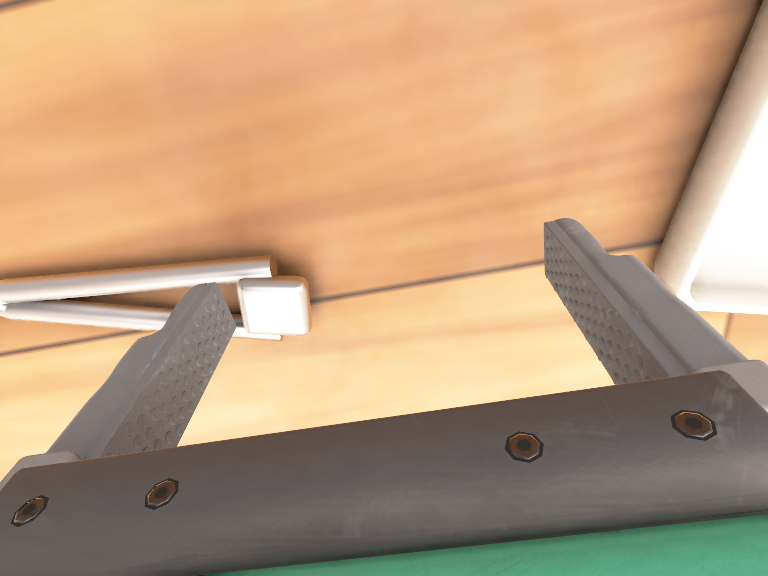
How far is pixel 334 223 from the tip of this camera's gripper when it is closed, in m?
0.032

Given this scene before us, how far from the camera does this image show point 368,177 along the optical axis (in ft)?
0.525

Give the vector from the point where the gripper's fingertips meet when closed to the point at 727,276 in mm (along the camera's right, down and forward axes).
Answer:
(137, -1, 21)

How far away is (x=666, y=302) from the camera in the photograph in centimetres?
9.5

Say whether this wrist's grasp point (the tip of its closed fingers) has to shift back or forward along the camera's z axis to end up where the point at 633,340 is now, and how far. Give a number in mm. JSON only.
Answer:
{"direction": "back", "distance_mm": 62}

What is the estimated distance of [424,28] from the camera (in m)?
0.137

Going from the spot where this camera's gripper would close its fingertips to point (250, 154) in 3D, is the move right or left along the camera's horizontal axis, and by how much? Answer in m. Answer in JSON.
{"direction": "left", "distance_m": 0.046}

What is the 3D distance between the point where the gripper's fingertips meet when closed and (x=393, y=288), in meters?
0.031

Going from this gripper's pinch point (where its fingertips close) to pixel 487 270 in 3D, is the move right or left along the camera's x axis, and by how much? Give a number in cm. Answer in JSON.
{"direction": "right", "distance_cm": 4.3}

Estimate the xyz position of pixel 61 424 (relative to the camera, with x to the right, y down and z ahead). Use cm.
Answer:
(-16.4, 6.9, 22.4)

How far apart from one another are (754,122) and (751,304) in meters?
0.068

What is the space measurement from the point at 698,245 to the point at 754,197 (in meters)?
0.033

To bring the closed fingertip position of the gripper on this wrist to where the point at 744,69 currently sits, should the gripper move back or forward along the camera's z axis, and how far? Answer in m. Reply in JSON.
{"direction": "back", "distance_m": 0.018}

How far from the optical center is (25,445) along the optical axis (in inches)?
9.14

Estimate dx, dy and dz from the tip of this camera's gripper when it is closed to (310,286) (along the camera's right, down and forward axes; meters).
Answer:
(-0.029, 0.003, 0.030)

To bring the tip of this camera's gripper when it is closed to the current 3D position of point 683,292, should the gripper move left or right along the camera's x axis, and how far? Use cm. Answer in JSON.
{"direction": "right", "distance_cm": 10.9}

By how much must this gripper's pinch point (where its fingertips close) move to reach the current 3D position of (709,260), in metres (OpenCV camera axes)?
(0.128, -0.007, 0.019)

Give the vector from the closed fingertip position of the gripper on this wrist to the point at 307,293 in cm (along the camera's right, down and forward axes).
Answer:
(-2.8, 0.6, 1.9)

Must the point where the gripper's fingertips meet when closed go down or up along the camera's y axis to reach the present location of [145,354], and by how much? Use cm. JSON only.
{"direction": "down", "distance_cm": 2.1}

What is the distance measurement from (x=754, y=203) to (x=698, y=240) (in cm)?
3.3
